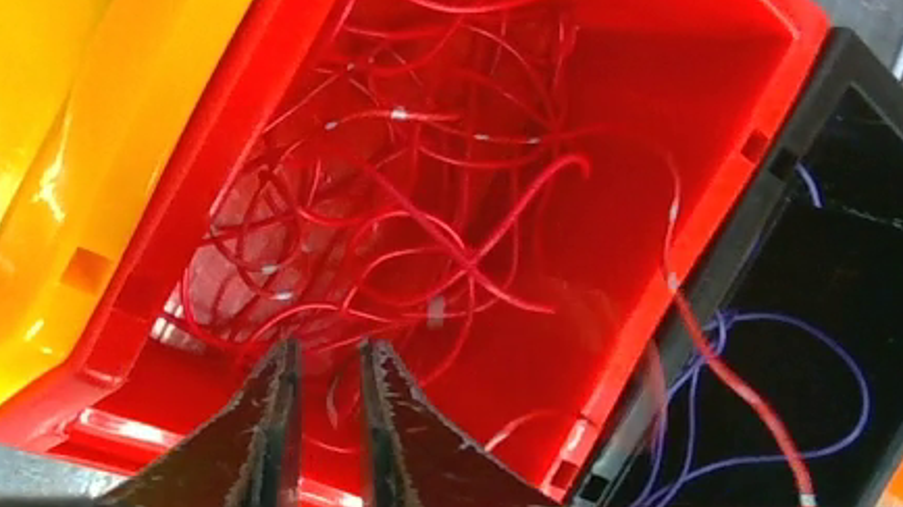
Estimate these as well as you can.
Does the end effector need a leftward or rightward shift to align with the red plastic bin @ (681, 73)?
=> right
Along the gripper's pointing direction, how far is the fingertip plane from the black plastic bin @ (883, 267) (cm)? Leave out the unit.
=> 8.6
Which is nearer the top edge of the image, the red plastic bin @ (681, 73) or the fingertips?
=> the red plastic bin @ (681, 73)
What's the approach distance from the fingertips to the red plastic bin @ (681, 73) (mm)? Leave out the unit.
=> 83
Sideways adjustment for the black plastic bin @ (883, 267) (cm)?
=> 18.1 right
